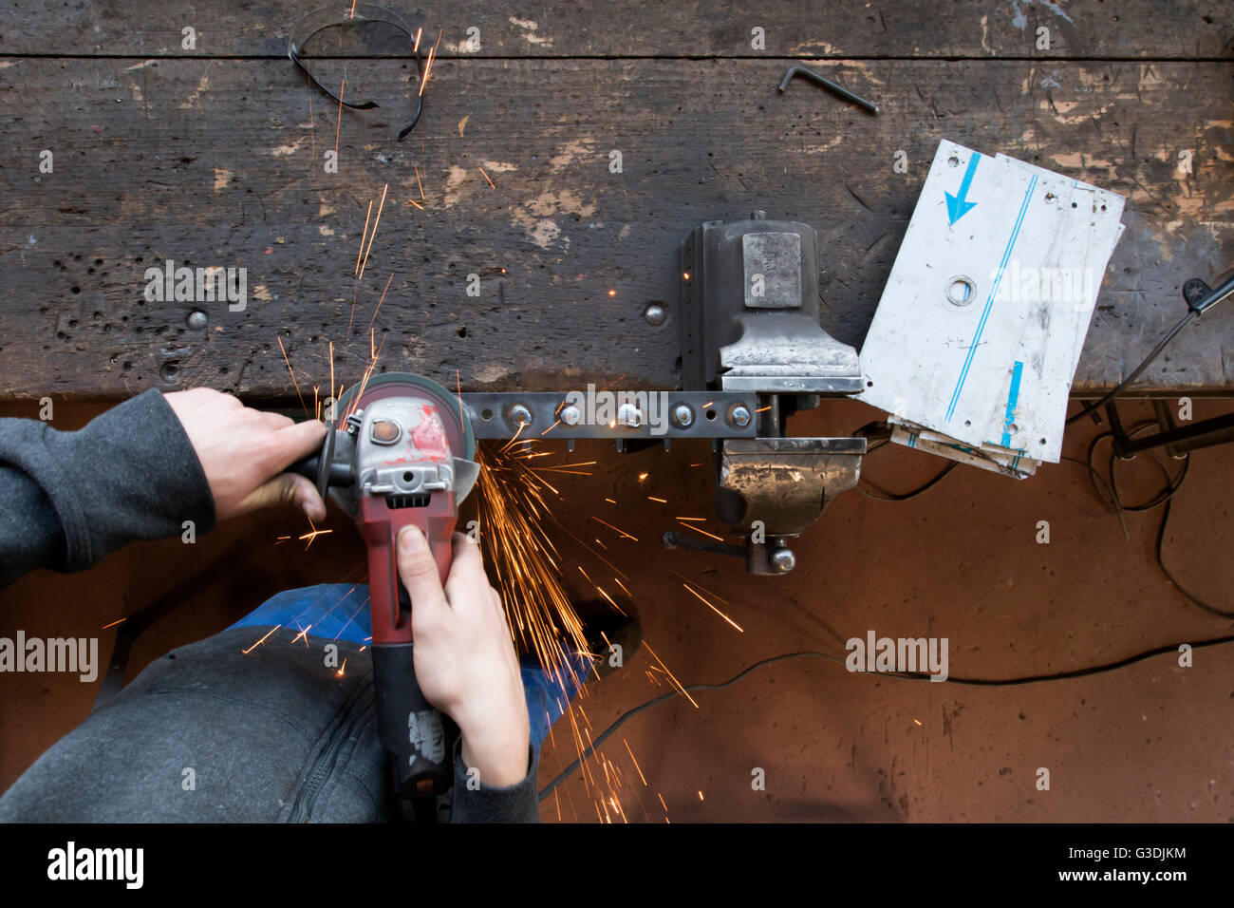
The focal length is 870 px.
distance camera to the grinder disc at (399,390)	70.4 cm.
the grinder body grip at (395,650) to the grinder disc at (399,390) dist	20.6 cm.
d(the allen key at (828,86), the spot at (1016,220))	22.3 cm.
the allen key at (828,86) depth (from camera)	85.1 cm.
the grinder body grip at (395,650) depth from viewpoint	64.2 cm.
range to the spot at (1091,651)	118.7 cm.
